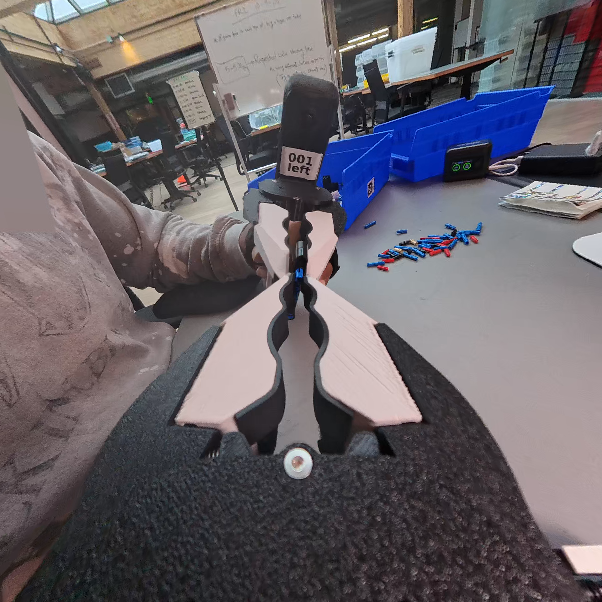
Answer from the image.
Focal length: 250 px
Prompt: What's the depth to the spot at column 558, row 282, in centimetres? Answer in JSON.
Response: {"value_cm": 25.3}

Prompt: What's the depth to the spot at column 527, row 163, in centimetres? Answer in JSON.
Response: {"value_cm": 45.4}

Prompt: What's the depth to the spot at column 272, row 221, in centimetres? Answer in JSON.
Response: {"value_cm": 19.9}

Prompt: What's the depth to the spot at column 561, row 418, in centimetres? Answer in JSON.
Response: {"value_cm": 16.7}

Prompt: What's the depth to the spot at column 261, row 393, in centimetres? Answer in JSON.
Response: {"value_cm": 7.0}

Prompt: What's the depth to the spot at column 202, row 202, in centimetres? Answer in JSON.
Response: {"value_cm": 411.2}

